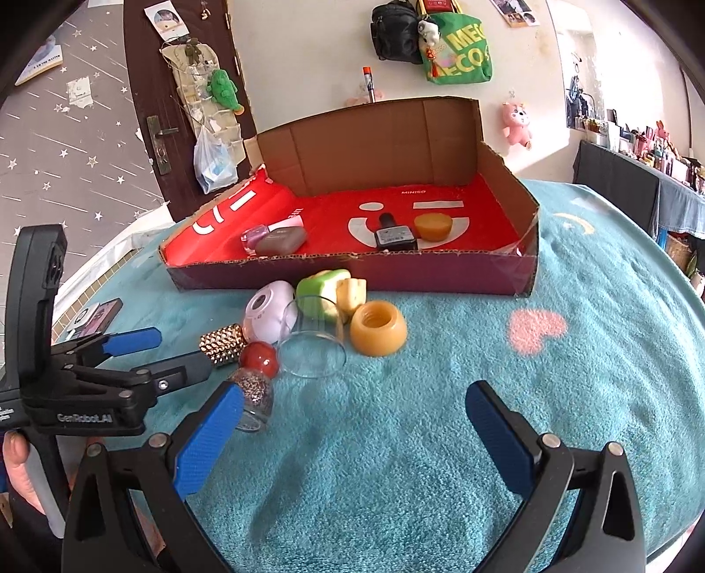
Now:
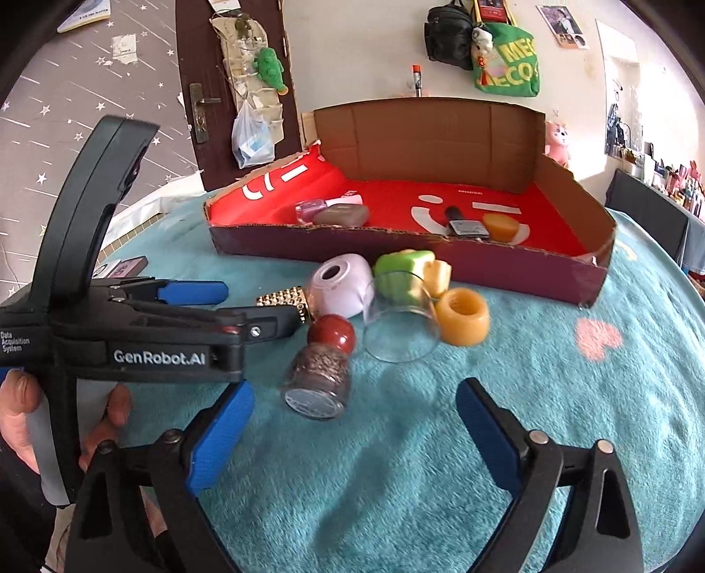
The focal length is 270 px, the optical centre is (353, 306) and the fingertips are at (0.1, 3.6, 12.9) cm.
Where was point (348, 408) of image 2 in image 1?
[272, 422]
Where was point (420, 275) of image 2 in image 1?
[330, 296]
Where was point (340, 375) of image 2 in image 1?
[259, 395]
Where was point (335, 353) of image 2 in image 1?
[255, 377]
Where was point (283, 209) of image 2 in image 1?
[232, 239]
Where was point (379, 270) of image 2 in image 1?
[298, 294]
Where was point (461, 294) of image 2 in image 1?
[375, 306]
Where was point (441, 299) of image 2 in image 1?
[354, 315]
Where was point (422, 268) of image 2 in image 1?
[334, 288]
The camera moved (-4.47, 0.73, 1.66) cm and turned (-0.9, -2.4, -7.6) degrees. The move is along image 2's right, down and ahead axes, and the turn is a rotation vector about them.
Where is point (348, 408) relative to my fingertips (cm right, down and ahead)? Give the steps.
Same point in image 1: (272, 422)
Lens distortion: too large to triangulate
Estimated depth ≈ 12.5 cm
Right of the camera ≈ -0.2 cm
Down from the camera ≈ 5.0 cm
From the fingertips = (right, down, depth) − fingertips = (-0.2, 5.0, 12.5) − (0.1, 3.6, 12.9) = (-0.3, 1.4, -0.4) cm
Would closing now pinch that exact spot? maybe
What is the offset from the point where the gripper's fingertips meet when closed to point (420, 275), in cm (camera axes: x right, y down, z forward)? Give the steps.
Same point in image 1: (330, 296)
Lens distortion: small
Corrected for the turn = (330, 296) rotated by (0.9, 2.4, 7.6) degrees = (343, 290)
Disparity in x = 343 − 420 = -77 px
Pixels from centre = 343 − 353 = -10 px
Depth = (focal length × move right − pixels from centre × move ahead) ÷ disparity = (270 × (-4.47) − (-10) × 1.66) ÷ (-77) = (-1206.9 − (-16.6)) ÷ (-77) = -1190.3 ÷ (-77) = 15.5 cm
Right of the camera ≈ 4.0 cm
Down from the camera ≈ -1.8 cm
From the fingertips = (right, down, depth) − fingertips = (4.0, -1.8, 15.5) − (0.1, 3.6, 12.9) = (3.9, -5.4, 2.6) cm
Would closing now pinch that exact spot? no
